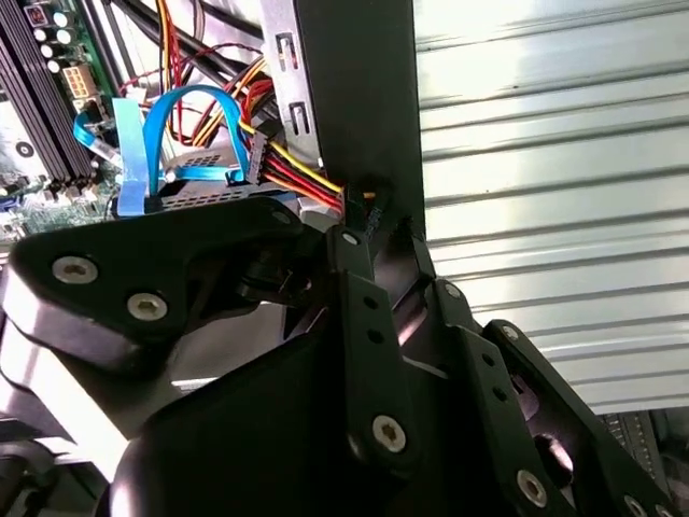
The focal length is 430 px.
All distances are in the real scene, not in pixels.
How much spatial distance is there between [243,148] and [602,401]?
1.610ft

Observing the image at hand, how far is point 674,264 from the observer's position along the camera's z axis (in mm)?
388

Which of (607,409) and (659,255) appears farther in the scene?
(607,409)

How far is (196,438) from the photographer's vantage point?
0.058m

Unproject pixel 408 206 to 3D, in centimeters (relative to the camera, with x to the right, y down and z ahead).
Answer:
(2.6, -2.0, 16.7)

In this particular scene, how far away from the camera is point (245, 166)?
22.4 cm

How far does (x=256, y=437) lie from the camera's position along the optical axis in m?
0.063

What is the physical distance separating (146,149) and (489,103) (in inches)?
10.30

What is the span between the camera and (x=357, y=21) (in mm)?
134

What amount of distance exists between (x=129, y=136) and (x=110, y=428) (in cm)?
9.5

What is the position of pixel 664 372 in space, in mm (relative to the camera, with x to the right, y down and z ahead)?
(351, 126, 460)

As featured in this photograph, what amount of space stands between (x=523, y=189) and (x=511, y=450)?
0.317 m

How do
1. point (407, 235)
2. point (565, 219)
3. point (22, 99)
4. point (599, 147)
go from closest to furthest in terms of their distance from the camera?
point (407, 235)
point (22, 99)
point (599, 147)
point (565, 219)

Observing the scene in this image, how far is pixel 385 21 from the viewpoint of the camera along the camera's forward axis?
0.133 m

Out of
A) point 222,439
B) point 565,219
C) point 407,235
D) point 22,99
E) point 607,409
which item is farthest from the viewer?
point 607,409

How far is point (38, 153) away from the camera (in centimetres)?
30.8

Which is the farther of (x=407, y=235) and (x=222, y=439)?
(x=407, y=235)

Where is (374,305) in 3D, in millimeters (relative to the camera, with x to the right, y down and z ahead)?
(7, 11, 95)

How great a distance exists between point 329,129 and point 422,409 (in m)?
0.105

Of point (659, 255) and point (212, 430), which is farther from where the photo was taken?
point (659, 255)

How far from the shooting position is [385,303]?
0.097 meters

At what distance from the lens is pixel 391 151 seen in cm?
15.6

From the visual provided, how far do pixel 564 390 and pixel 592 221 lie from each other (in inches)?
12.37
